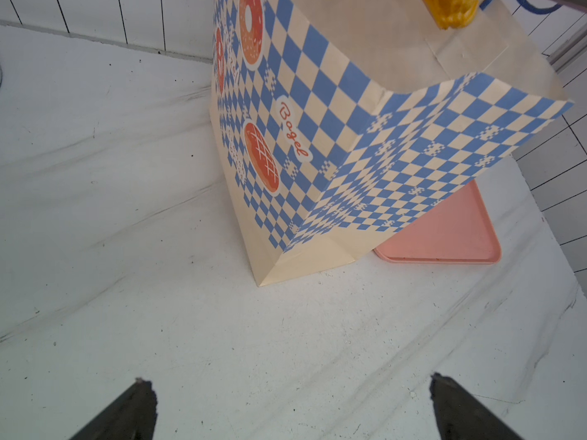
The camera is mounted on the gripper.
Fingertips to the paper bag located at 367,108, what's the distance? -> Distance is 11 centimetres.
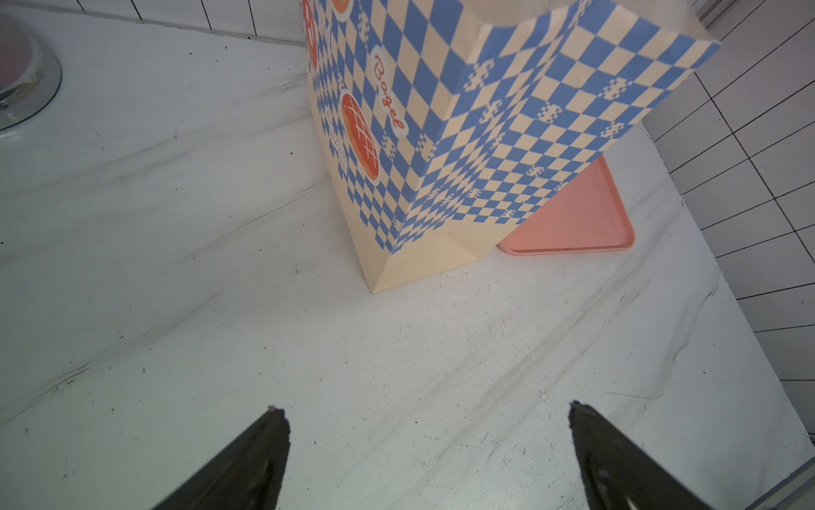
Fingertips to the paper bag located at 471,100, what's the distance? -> Distance is 11 centimetres.
